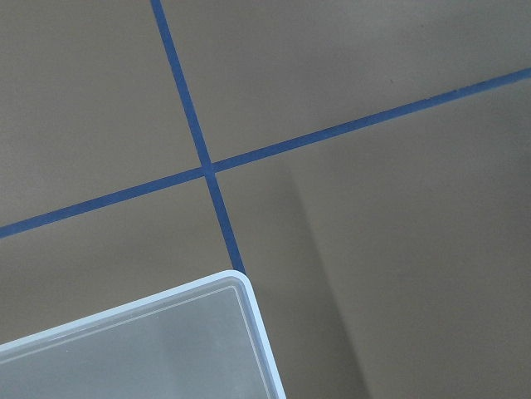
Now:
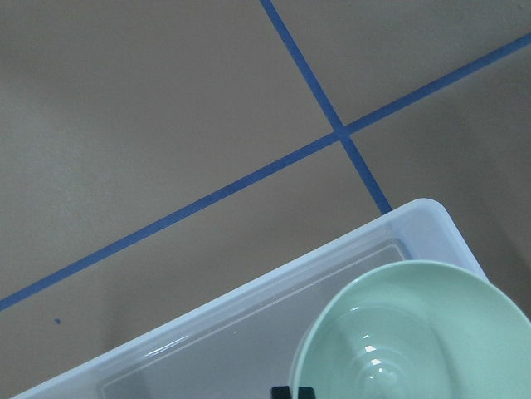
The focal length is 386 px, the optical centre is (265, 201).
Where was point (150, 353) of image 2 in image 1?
out of view
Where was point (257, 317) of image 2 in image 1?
[93, 336]
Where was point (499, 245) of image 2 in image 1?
[324, 298]
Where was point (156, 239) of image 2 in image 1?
[3, 245]
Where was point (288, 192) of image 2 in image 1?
[146, 219]
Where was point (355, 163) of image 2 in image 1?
[215, 201]
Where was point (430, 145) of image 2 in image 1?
[285, 196]
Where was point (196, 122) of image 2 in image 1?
[66, 130]
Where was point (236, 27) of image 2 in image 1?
[125, 38]
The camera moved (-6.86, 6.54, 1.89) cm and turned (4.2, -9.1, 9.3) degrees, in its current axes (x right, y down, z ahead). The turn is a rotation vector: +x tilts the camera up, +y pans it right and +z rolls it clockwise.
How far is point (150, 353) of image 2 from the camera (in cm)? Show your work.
Match in image 1: out of view, so can't triangulate
Depth by eye ≈ 34.1 cm
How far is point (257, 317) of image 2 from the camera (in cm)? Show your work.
Match in image 1: (93, 336)
Lens distortion: small
Without the rotation = (93, 336) rotated by (-4.2, 9.1, -9.3) degrees = (183, 382)
Shift in x = 183 - 257 = -74 px
Pixels from centre = 183 - 265 = -82 px
Depth = (focal length · move right - pixels from centre · move ahead) / shift = (386 · (-6.86) - (-82) · 1.89) / (-74) = (-2647.96 - (-154.98)) / (-74) = -2492.98 / (-74) = 33.7 cm
